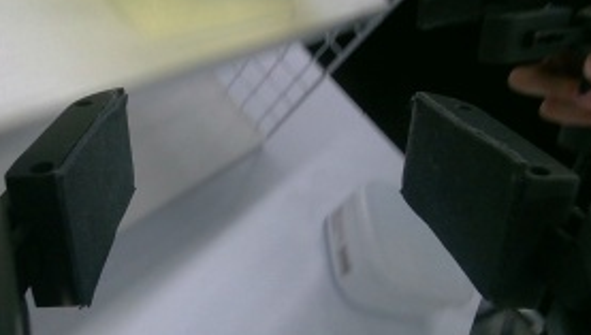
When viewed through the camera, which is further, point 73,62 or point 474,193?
point 73,62

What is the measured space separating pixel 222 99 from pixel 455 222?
40.6 centimetres

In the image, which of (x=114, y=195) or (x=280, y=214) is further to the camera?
(x=280, y=214)

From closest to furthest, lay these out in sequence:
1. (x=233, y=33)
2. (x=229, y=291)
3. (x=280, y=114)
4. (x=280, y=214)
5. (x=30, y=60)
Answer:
1. (x=30, y=60)
2. (x=233, y=33)
3. (x=229, y=291)
4. (x=280, y=214)
5. (x=280, y=114)

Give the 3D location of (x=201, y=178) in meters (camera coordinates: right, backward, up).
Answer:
(-0.084, -0.408, -0.009)

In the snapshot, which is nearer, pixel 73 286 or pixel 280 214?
pixel 73 286

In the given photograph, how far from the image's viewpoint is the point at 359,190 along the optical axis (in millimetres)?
452

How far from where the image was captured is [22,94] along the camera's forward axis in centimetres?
13.7

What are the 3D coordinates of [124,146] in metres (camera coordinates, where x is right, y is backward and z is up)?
(-0.037, -0.097, 0.005)

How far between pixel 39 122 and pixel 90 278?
0.08m

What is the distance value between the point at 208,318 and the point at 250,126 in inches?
8.05

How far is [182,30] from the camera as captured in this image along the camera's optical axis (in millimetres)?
199

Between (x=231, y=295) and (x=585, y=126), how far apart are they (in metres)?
0.28

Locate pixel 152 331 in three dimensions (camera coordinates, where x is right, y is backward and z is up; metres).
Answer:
(-0.101, -0.322, -0.115)

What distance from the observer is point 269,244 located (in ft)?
1.41

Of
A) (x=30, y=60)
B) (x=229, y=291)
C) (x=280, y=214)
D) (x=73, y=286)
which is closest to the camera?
(x=73, y=286)

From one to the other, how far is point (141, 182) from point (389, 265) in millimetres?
219

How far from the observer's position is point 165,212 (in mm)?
380

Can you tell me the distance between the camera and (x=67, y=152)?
0.240 feet

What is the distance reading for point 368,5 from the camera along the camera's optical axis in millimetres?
335

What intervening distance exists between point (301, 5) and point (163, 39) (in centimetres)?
11.3

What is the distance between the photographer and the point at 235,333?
361mm

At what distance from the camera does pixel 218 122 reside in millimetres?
457
